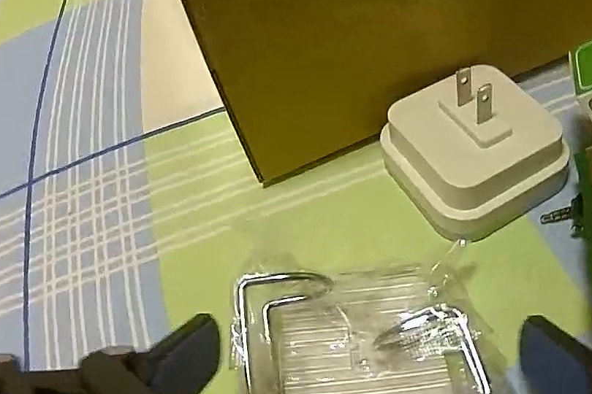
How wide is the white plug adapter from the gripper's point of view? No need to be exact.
0.06 m

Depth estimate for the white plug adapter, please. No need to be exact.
0.20 m

